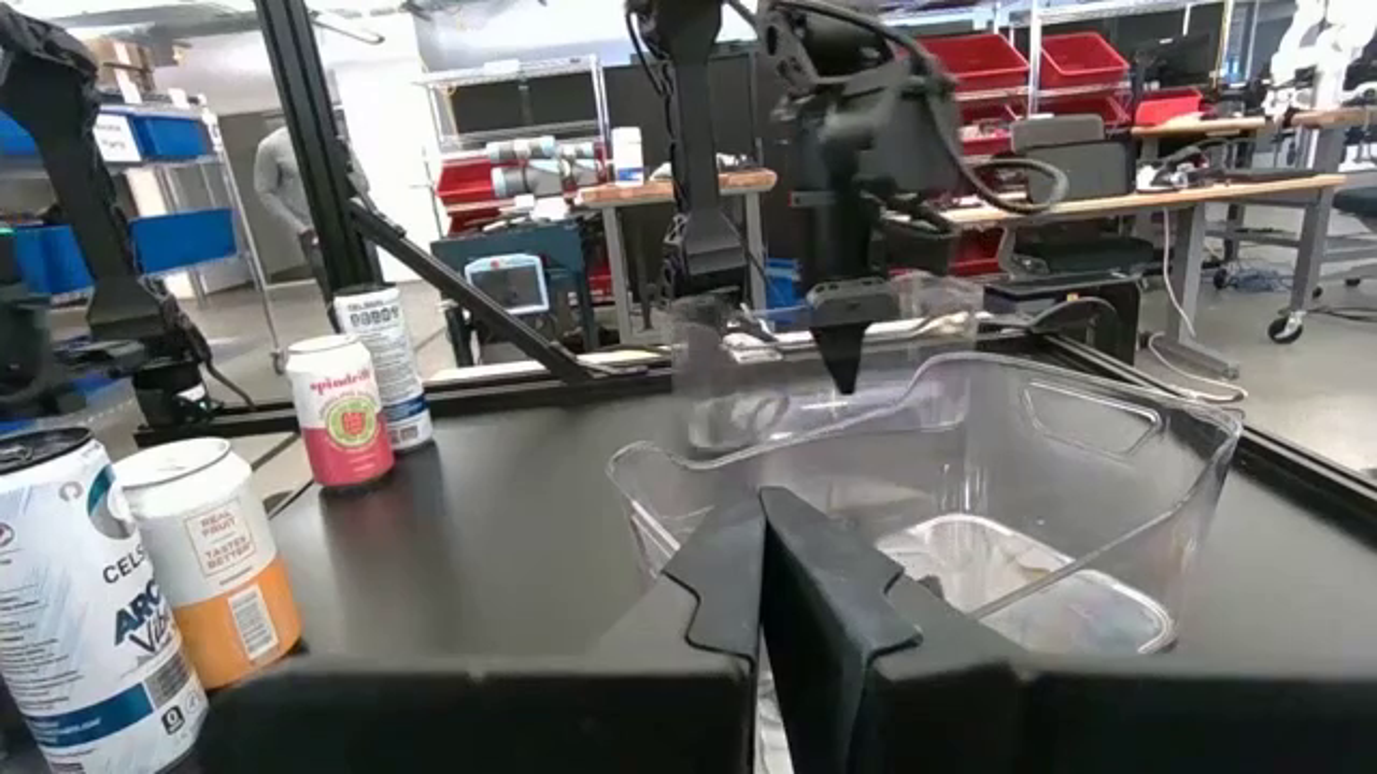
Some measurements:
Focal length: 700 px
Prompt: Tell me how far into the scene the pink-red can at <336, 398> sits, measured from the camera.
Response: 0.581 meters from the camera.

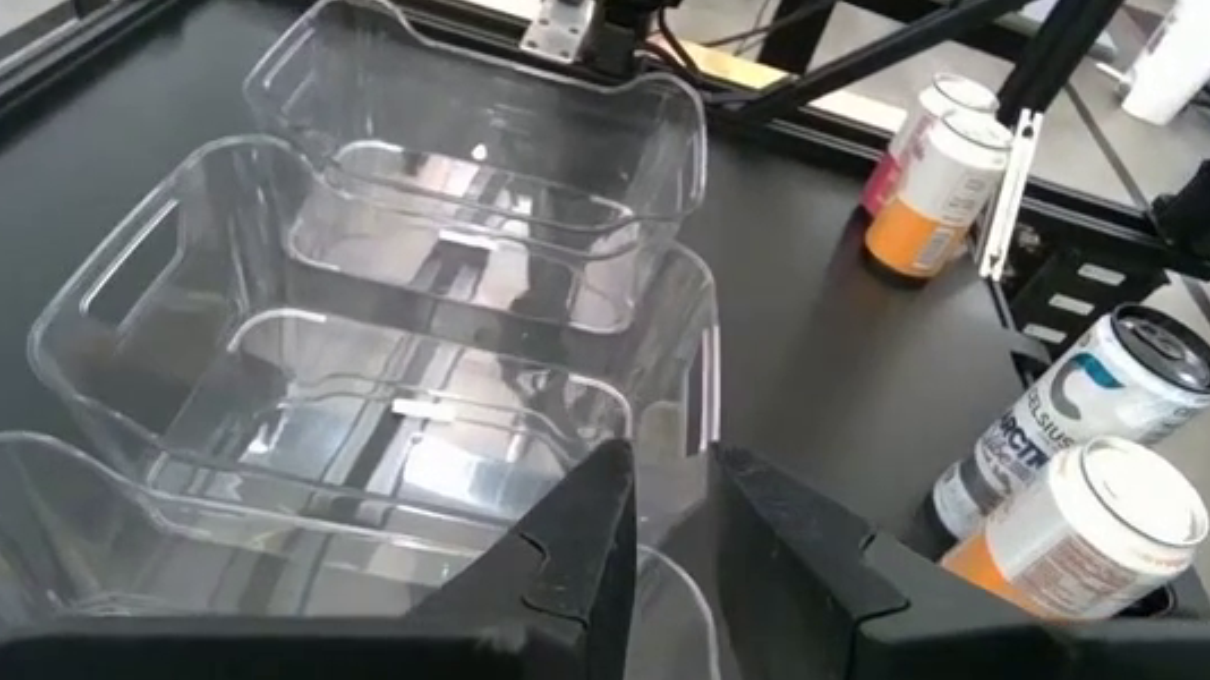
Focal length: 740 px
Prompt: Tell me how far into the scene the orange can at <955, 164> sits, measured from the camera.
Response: 0.530 meters from the camera.

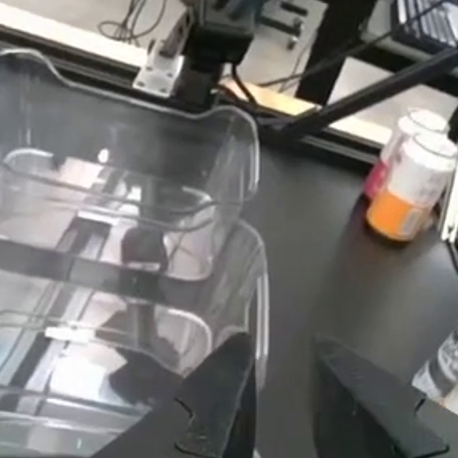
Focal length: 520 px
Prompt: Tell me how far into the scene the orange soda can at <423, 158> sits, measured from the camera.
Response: 0.570 meters from the camera.

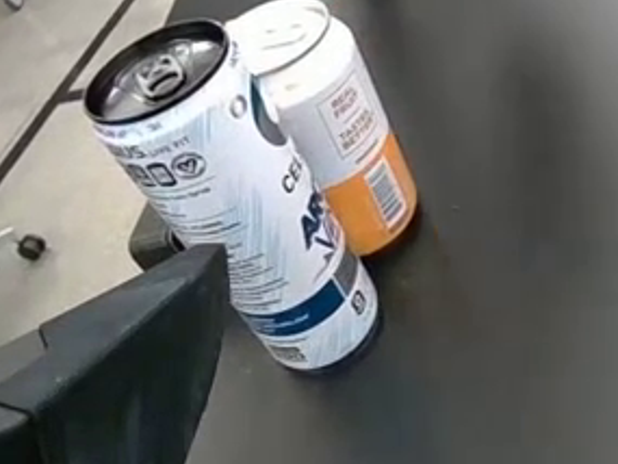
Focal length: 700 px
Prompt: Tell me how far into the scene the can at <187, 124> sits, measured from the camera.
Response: 0.231 meters from the camera.

